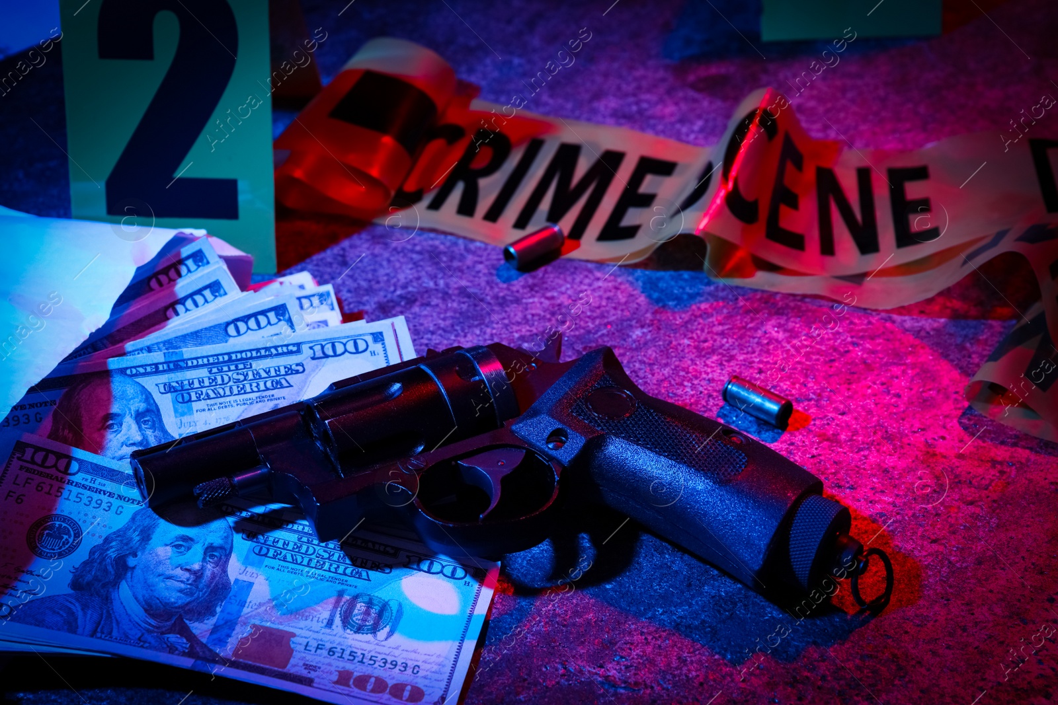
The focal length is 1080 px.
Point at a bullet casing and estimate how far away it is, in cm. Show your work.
Position in the image: (758, 402)
Endpoints: (724, 385), (789, 417)
Size in the image = √((789 - 724)² + (417 - 385)²) = 72 px
Real size ≈ 2.3 cm
Depth = focal length · real size / size in the image = 1080 · 2.3 / 72 = 34.5 cm
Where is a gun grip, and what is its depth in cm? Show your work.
Position in the image: (673, 468)
Endpoints: (546, 396), (803, 586)
Size in the image = √((803 - 546)² + (586 - 396)²) = 320 px
Real size ≈ 8.4 cm
Depth = focal length · real size / size in the image = 1080 · 8.4 / 320 = 28.4 cm
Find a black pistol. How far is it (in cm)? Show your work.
Position in the image: (523, 467)
Endpoints: (137, 451), (888, 562)
Size in the image = √((888 - 137)² + (562 - 451)²) = 759 px
Real size ≈ 20.4 cm
Depth = focal length · real size / size in the image = 1080 · 20.4 / 759 = 29.0 cm
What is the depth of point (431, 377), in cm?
29.6
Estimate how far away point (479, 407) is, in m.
0.298
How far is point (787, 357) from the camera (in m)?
0.362
